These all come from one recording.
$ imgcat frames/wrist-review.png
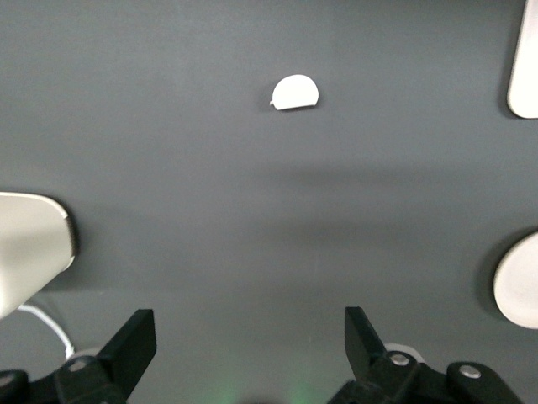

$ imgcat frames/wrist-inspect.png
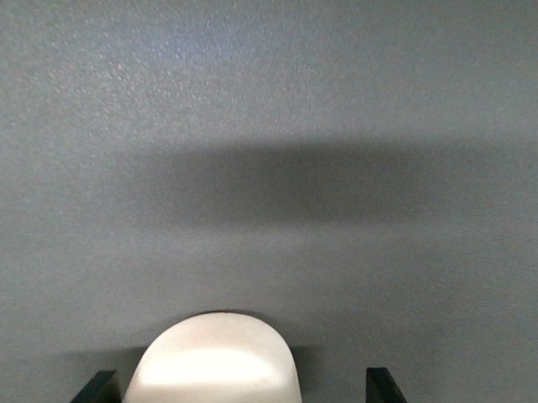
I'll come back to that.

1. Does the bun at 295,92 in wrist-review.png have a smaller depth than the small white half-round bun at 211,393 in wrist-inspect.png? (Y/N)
N
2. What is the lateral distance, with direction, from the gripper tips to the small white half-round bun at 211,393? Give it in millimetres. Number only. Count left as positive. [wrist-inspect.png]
9
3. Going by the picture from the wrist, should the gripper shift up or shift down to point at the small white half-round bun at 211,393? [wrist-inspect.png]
up
